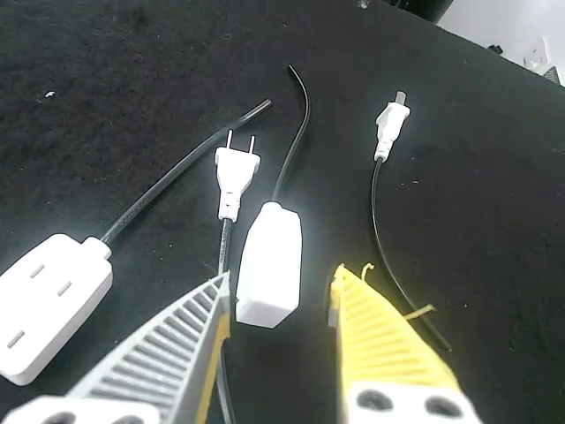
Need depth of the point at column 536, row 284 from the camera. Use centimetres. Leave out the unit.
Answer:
25.0
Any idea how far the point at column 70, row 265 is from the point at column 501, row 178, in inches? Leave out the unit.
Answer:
11.1
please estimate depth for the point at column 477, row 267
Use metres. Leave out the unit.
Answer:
0.243
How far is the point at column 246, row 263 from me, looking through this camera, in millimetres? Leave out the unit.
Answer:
181
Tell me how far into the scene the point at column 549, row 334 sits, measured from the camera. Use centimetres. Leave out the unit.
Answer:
23.4
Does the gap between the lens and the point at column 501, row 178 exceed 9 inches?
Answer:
yes
